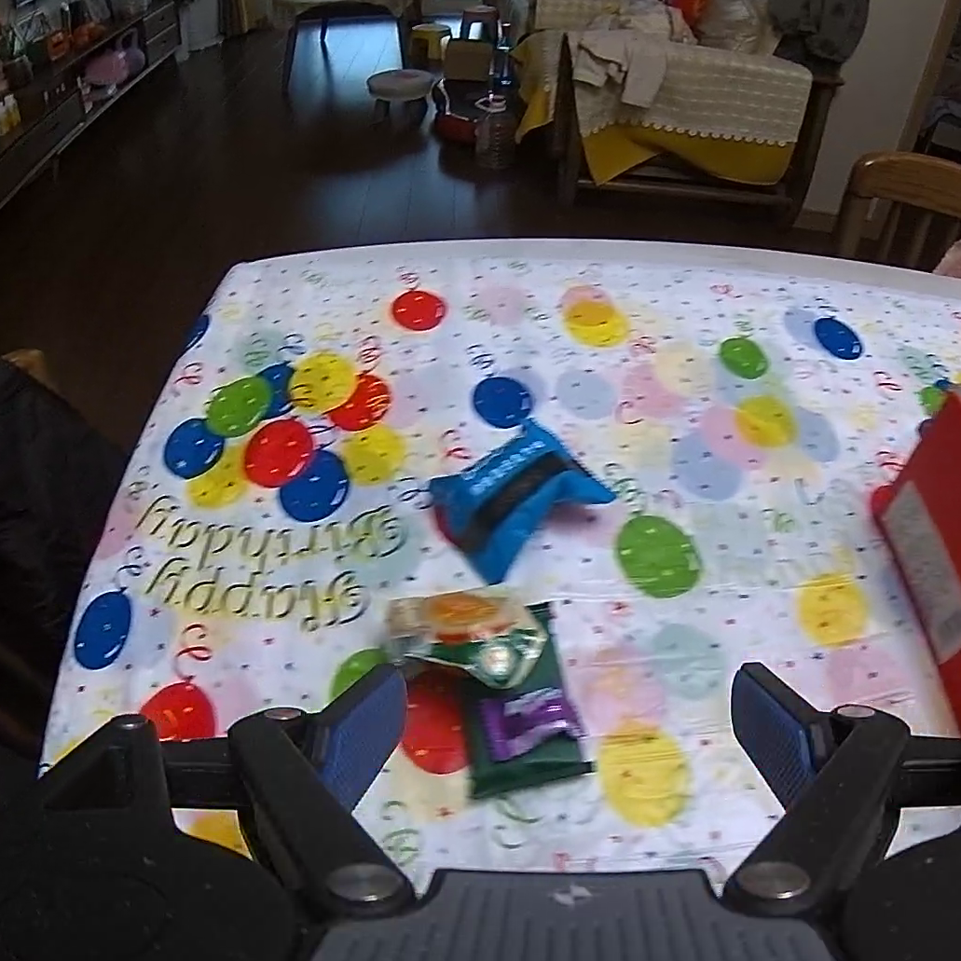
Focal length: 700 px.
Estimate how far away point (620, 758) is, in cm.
29.5
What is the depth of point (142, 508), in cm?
34.2
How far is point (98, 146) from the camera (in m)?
2.236
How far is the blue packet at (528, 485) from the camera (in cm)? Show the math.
Real size ≈ 7.5 cm
Endpoints: (451, 542), (571, 454)
Apparent size = sqrt((571 - 451)^2 + (542 - 454)^2) = 149 px
Distance from the camera = focal length * real size / apparent size = 700 * 7.5 / 149 = 35.2 cm
